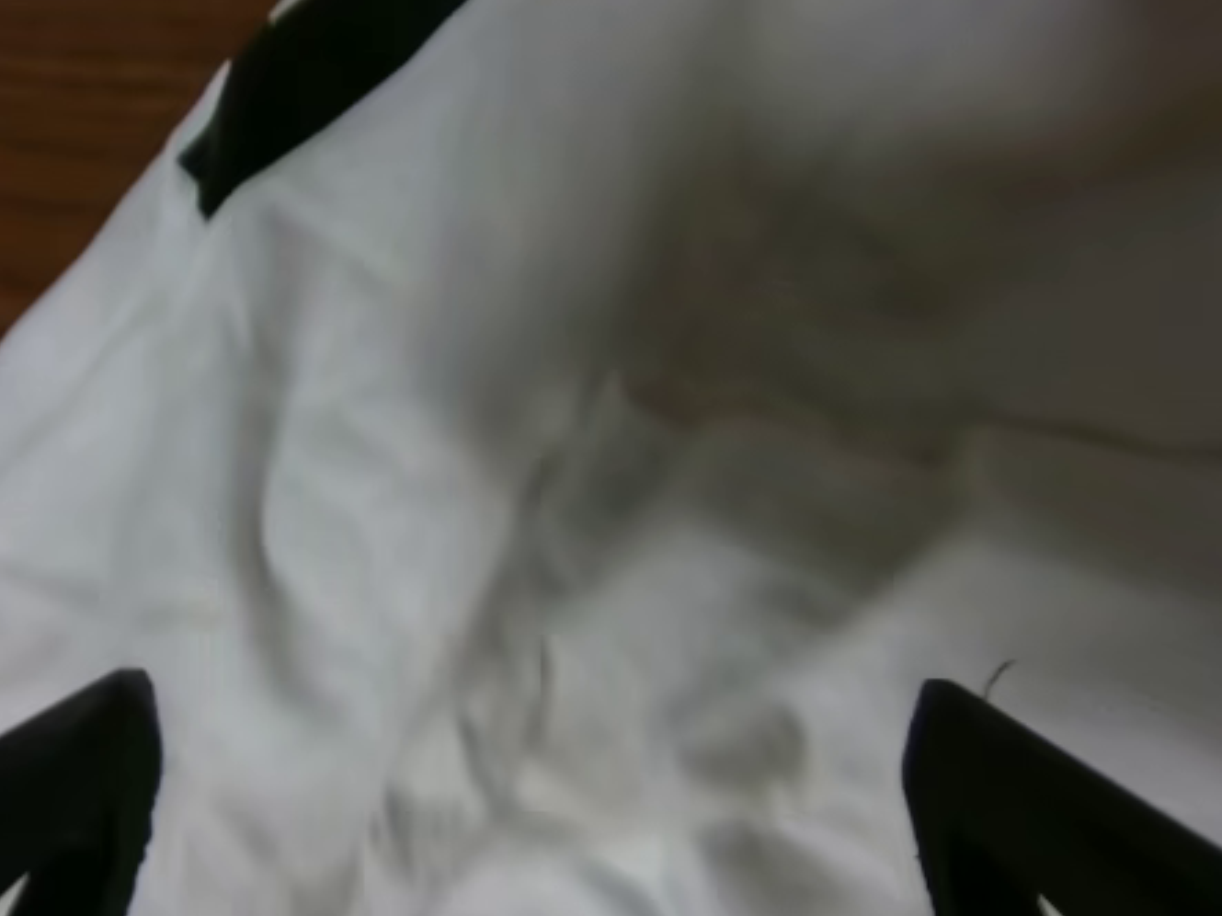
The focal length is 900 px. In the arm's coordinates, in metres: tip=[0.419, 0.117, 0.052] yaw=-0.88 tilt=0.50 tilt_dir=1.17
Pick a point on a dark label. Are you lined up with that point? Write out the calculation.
Dark label: pixel (335, 53)
Where the gripper would land: (619, 627)
Error right in the picture ≈ -0.052 m
Error up in the picture ≈ 0.103 m
Picture right, in the arm's axes = (cos(yaw), sin(yaw)) = (cos(-0.88), sin(-0.88)) = (0.637, -0.771)
Picture up, in the arm's axes = (-sin(yaw), cos(yaw)) = (0.771, 0.637)
Move = error right * picture right + error up * picture up = -0.052 * (0.637, -0.771) + 0.103 * (0.771, 0.637) = (0.046, 0.106) m
New position = tip + move = (0.419, 0.117) + (0.046, 0.106) = (0.465, 0.223) m
Distance to move = sqrt(0.046^2 + 0.106^2) = 0.116 m
Lined up (within 0.02 m)? 0.116 >= 0.02, so no
